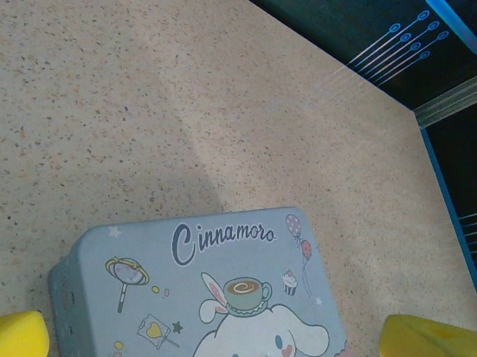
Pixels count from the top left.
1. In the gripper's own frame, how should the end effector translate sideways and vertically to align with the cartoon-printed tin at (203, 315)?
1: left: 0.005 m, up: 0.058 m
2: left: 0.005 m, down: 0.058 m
2
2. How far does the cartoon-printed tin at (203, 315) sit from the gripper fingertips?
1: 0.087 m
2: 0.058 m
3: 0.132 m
1
